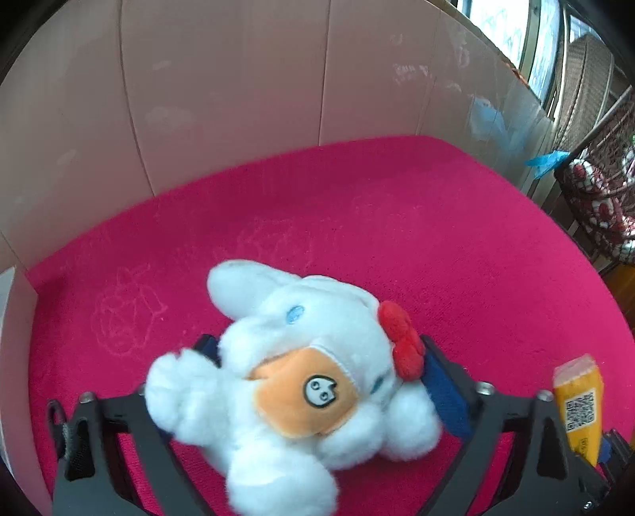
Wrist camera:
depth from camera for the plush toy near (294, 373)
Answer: 0.057 m
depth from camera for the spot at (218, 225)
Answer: 0.168 m
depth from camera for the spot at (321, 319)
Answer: 0.079 m
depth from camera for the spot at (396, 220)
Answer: 0.184 m
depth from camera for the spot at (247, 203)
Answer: 0.185 m
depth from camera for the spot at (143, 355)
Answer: 0.104 m
